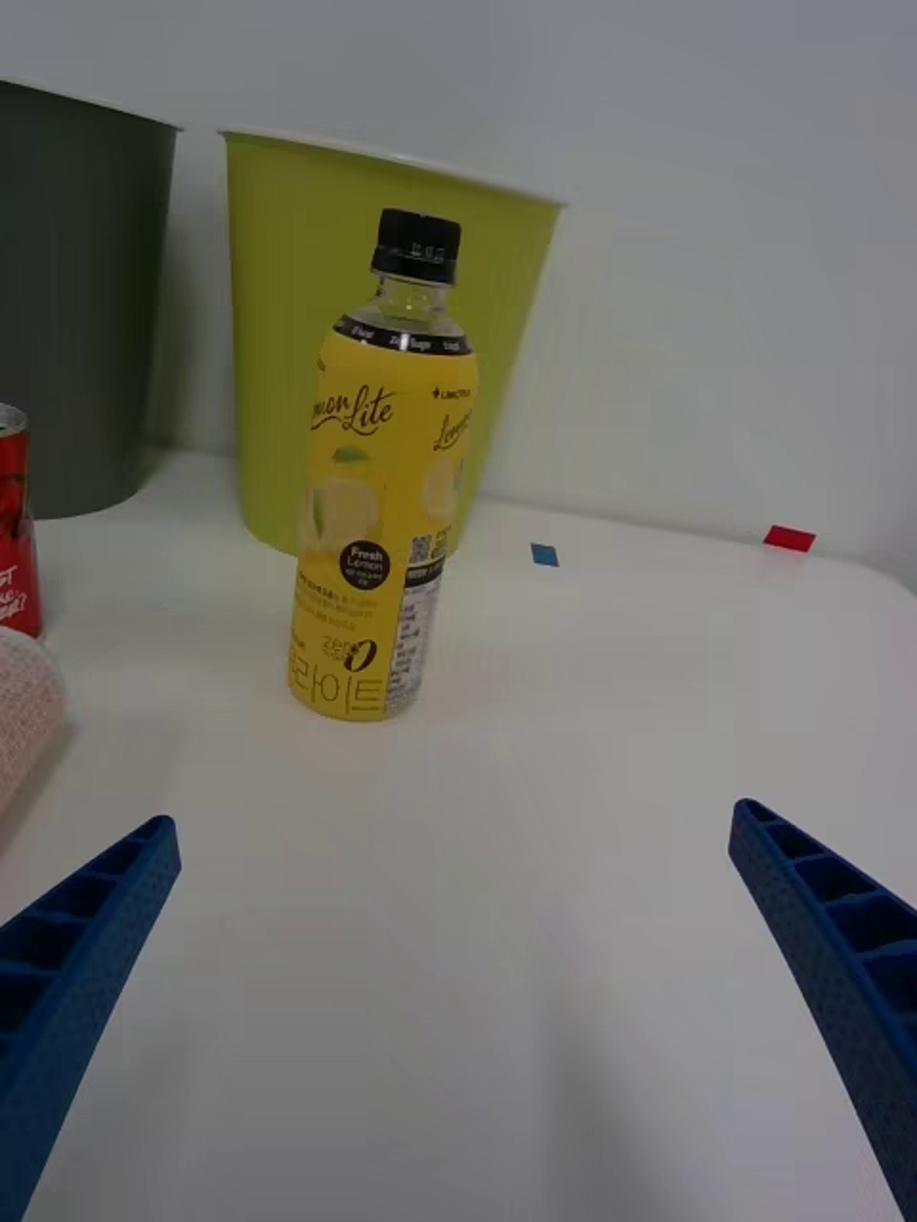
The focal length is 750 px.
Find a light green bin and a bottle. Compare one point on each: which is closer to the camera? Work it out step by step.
Light green bin: pixel (300, 239), depth: about 38.2 cm
Bottle: pixel (392, 409), depth: about 26.6 cm
Depths: 26.6 < 38.2
Closer: bottle
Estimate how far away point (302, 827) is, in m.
0.280
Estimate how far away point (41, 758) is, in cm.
28.5
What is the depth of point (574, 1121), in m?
0.204
